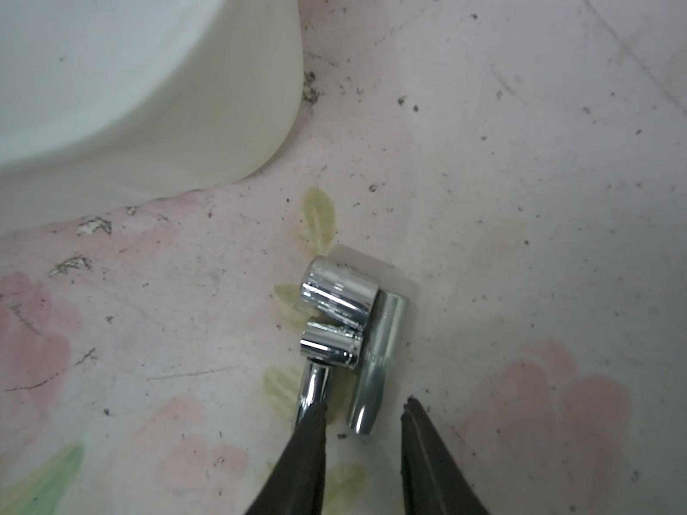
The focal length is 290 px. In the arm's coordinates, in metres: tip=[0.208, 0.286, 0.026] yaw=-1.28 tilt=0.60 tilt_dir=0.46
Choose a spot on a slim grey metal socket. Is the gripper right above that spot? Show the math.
Slim grey metal socket: pixel (383, 337)
Where the gripper would land: (364, 409)
Error right in the picture ≈ 0.007 m
Error up in the picture ≈ 0.023 m
Picture right, in the arm's axes = (cos(yaw), sin(yaw)) = (cos(-1.28), sin(-1.28)) = (0.287, -0.958)
Picture up, in the arm's axes = (-sin(yaw), cos(yaw)) = (0.958, 0.287)
Move = error right × picture right + error up × picture up = 0.007 × (0.287, -0.958) + 0.023 × (0.958, 0.287) = (0.024, 0.000) m
New position = tip + move = (0.208, 0.286) + (0.024, 0.000) = (0.232, 0.286) m
Length of the move = √(0.024² + 0.000²) = 0.024 m
Lined up (within 0.02 m)? 0.024 ≥ 0.02, so no
